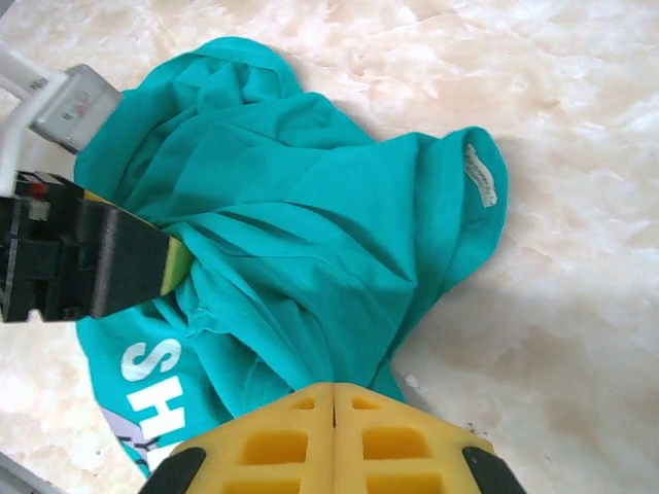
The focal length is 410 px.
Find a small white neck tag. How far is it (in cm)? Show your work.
Pixel: (481, 174)
Edges: (465, 148), (495, 204)
Apparent span = sqrt((495 - 465)^2 + (204 - 148)^2) = 64 px
Actual span ≈ 3.8 cm
Distance = focal length * actual span / apparent span = 410 * 3.8 / 64 = 24.3 cm
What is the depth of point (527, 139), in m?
0.281
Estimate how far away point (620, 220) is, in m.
0.243
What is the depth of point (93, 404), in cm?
28.4
